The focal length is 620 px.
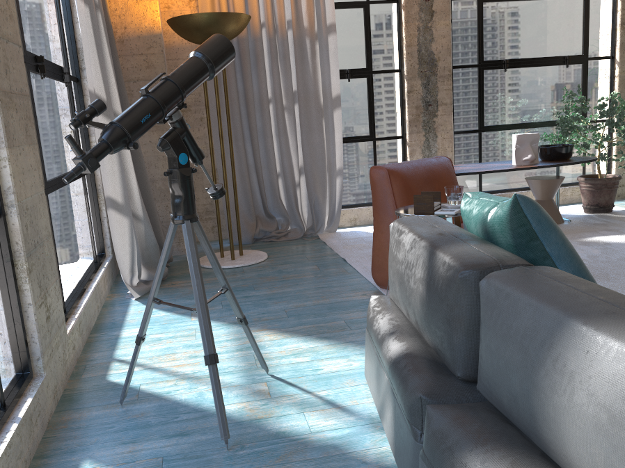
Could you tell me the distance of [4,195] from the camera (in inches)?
88.0

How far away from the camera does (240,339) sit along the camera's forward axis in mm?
3116

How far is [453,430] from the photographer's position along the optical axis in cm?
141

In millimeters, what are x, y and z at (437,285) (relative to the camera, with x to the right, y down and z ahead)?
(348, 144, 1724)

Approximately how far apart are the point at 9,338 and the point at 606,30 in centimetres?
621

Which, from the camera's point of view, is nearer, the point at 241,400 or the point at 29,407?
the point at 29,407

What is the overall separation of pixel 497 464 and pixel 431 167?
2831 millimetres

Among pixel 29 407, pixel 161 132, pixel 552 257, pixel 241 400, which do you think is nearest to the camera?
pixel 552 257

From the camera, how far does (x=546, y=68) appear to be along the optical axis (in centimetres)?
621

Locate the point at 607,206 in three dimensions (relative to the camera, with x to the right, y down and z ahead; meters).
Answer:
(2.69, -0.25, 5.69)

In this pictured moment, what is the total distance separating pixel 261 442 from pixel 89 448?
0.61 m

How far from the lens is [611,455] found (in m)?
1.01

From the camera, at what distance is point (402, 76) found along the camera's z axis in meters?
5.91

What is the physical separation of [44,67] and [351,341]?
6.79ft

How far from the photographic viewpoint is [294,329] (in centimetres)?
320

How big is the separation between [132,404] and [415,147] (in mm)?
4213

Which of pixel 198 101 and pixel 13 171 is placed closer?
pixel 13 171

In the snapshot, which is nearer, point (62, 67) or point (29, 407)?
point (29, 407)

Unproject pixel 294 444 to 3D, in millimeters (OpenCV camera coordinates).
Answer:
(-62, 713, 2077)

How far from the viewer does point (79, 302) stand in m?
3.35

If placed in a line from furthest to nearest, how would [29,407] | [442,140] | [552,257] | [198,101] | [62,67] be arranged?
[442,140]
[198,101]
[62,67]
[29,407]
[552,257]

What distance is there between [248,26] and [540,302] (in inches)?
184

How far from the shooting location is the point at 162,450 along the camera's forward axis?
208 cm
